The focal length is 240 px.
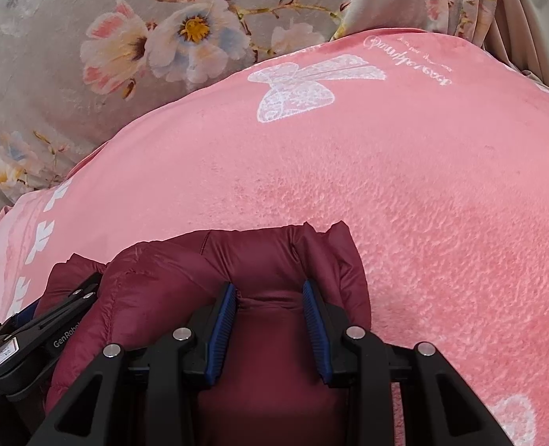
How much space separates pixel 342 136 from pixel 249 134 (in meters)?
0.112

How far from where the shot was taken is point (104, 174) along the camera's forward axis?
1.214ft

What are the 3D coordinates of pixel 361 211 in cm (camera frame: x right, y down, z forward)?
(5.7, -0.7, 15.1)

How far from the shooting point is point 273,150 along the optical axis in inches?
9.19

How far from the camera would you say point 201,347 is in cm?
7.2

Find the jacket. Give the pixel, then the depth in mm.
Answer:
[269, 364], 97 mm

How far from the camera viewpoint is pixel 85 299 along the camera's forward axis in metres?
0.107

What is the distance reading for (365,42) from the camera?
39.6 cm

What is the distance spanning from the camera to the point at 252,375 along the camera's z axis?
3.62 inches

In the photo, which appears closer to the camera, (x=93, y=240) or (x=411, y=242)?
(x=411, y=242)

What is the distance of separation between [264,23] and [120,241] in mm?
490

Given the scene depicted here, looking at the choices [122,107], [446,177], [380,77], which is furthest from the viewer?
[122,107]

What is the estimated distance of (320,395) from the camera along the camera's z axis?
0.082 meters

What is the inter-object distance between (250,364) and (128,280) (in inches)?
2.95

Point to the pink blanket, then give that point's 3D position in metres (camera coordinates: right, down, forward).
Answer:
(407, 174), at (0.099, -0.036, 0.159)

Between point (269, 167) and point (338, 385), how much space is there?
18.5cm

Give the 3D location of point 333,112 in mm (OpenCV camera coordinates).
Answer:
(66, -124, 249)

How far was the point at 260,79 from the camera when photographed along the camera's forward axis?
1.328 feet

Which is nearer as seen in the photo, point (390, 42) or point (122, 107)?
point (390, 42)
